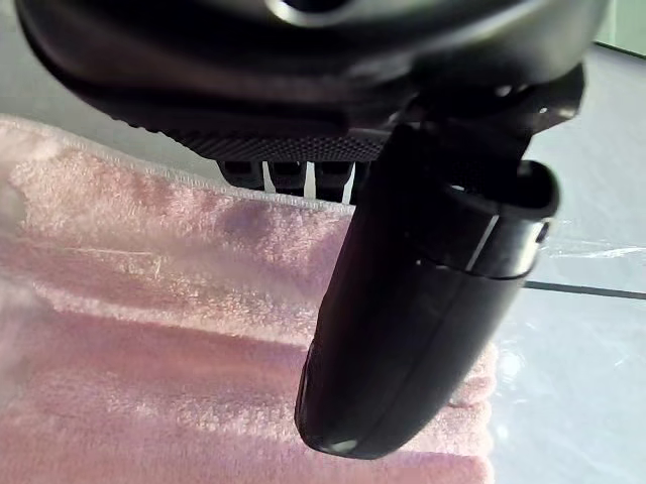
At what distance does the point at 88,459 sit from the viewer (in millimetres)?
121

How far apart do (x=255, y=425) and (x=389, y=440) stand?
0.279 feet

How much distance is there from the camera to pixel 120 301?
14.3 centimetres

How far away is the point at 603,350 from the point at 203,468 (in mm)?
300

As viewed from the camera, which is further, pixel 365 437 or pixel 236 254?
pixel 236 254

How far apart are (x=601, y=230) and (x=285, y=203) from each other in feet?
0.875

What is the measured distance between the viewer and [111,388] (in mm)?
133

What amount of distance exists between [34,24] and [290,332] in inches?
5.17

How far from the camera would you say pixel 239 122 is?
0.054m

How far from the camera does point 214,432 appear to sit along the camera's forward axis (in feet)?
0.439

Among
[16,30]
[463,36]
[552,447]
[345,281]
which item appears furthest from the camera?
[552,447]

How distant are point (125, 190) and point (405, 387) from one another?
15.7 cm

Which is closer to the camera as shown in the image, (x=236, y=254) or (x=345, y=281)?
(x=345, y=281)

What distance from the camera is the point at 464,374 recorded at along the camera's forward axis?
0.216 feet

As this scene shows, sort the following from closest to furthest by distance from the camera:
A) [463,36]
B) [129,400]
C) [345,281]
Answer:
[463,36], [345,281], [129,400]

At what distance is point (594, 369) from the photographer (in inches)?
9.77

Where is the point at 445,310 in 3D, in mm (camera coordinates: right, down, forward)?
(19, 9, 54)

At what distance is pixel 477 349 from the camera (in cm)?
6.1

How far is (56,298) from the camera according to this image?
140 millimetres

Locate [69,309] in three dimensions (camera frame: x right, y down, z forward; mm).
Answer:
(-124, 24, 140)

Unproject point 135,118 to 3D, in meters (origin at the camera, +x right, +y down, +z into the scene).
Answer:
(-0.037, -0.025, 0.056)

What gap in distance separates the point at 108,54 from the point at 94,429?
147 mm

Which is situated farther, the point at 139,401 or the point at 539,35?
the point at 139,401
